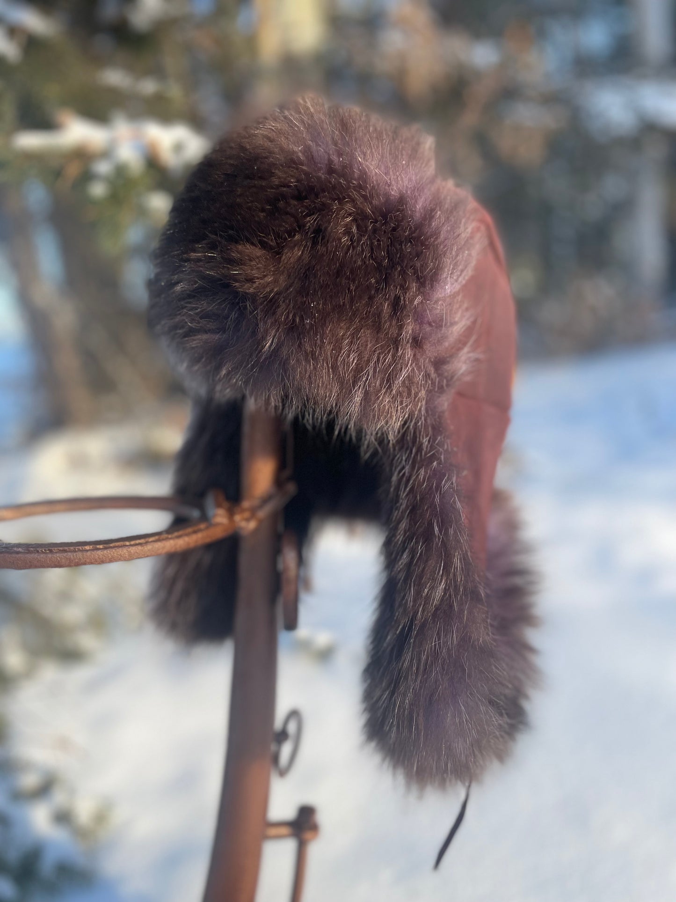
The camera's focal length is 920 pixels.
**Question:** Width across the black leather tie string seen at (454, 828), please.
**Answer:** About 0.4 centimeters.

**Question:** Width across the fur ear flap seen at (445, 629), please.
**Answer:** About 8.5 centimeters.

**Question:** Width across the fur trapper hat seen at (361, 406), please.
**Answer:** About 18.4 centimeters.

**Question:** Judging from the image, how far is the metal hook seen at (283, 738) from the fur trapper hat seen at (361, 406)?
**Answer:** About 22.3 centimeters.

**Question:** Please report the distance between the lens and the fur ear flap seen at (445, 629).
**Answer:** About 48.2 centimeters.

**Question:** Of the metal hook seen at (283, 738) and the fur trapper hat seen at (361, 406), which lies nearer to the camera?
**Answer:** The fur trapper hat.

